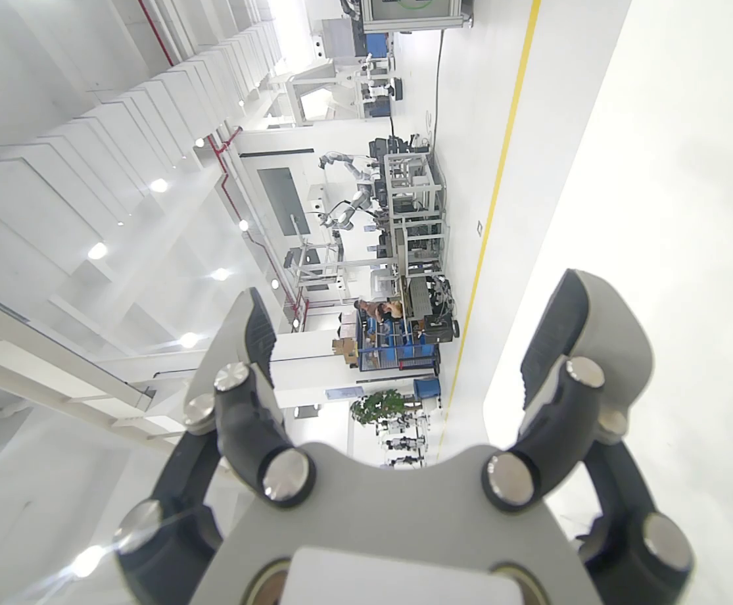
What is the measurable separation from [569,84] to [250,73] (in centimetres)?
640.3

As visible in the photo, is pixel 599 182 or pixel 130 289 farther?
pixel 130 289

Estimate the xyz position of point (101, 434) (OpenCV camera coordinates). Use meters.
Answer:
(-3.829, 1.870, 5.078)

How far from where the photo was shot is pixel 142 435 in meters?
5.715

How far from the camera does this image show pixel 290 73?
6.123 meters

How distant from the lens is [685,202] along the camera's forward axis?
0.182 m

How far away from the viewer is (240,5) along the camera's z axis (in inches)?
218.66

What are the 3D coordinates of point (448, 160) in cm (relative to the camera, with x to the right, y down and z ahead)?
(104.2, -180.4, 340.0)

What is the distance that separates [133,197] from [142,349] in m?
2.581

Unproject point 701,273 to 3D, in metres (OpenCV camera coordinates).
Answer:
(0.240, -0.020, 0.181)

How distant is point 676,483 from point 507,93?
2349 mm

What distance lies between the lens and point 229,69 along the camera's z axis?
507.0 cm

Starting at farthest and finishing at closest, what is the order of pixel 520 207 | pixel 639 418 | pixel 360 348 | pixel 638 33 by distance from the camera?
pixel 360 348 → pixel 520 207 → pixel 639 418 → pixel 638 33

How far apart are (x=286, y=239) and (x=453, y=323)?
5028 mm

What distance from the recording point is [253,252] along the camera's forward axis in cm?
739.7

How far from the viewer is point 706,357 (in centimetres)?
18.9

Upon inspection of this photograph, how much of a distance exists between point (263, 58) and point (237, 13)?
38.33 inches

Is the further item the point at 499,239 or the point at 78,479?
the point at 78,479

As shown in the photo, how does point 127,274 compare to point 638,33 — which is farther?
point 127,274

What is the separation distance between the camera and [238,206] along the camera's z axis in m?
6.758

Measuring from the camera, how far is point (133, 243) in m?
4.729

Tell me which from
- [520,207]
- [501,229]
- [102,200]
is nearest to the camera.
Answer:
[520,207]

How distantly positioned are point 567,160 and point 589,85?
32.9 centimetres
